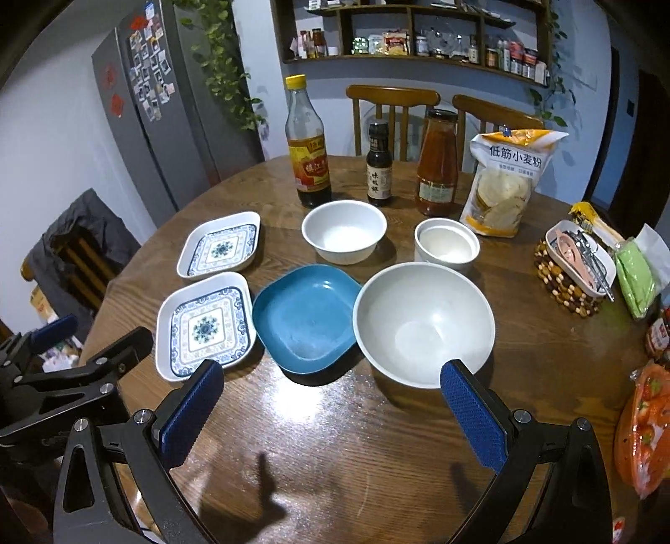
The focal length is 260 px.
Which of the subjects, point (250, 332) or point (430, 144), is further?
point (430, 144)

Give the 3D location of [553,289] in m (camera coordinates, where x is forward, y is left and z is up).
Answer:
(0.283, -0.331, -0.006)

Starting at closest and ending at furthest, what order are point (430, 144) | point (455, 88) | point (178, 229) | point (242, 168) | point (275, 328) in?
point (275, 328) → point (430, 144) → point (178, 229) → point (455, 88) → point (242, 168)

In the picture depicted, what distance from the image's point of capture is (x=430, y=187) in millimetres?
371

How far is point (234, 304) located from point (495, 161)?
428mm

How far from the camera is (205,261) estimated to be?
398mm

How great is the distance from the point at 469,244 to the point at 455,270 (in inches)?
2.12

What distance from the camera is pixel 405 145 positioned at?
3.564ft

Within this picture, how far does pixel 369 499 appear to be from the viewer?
17.3 centimetres

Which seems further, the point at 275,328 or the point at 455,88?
the point at 455,88

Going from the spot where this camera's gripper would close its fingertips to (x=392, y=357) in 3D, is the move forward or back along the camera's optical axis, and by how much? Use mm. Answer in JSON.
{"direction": "forward", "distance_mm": 123}

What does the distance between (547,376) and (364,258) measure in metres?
0.29

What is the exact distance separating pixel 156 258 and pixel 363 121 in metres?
1.25

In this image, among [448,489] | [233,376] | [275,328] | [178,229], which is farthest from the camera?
[178,229]

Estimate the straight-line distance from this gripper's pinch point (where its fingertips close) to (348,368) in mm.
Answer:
145

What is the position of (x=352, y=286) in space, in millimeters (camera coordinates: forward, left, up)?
(309, -23, -1)

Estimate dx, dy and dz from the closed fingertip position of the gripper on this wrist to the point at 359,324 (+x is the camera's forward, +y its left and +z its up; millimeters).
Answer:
(108, -24, 1)

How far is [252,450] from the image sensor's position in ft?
0.69

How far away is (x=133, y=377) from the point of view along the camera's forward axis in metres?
0.27

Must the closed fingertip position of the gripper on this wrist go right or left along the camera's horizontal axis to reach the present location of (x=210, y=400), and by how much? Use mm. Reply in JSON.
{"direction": "left", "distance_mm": 52}

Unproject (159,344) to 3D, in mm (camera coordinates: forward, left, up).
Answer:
(283, 231, -78)

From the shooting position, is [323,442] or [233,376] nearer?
[323,442]

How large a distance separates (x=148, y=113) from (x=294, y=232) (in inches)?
49.98

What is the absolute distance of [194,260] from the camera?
1.324 ft

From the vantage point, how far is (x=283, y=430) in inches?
8.83

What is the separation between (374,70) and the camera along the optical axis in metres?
0.96

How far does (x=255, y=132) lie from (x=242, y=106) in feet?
0.71
